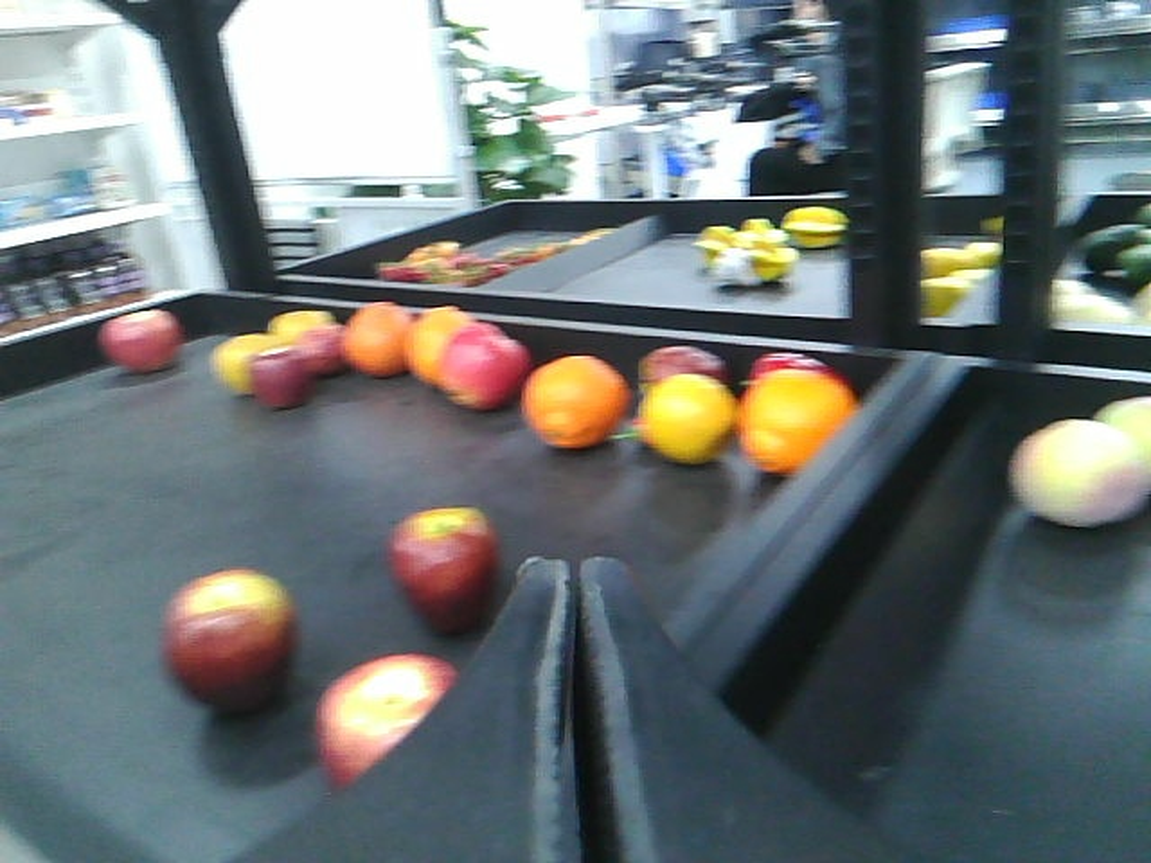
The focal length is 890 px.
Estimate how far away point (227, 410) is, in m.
1.078
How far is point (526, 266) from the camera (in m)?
1.468
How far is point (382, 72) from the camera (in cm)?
200.3
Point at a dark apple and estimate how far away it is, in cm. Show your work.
Location: (441, 549)
Endpoints: (442, 509), (442, 631)
Size in pixels = 631 - 509 = 122 px
Real size ~ 7.9 cm
Distance = focal length * real size / size in pixels = 890 * 7.9 / 122 = 57.6 cm
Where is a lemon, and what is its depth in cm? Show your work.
Location: (686, 409)
Endpoints: (639, 418), (734, 418)
Size in pixels = 734 - 639 = 95 px
Real size ~ 8.4 cm
Distance = focal length * real size / size in pixels = 890 * 8.4 / 95 = 78.7 cm
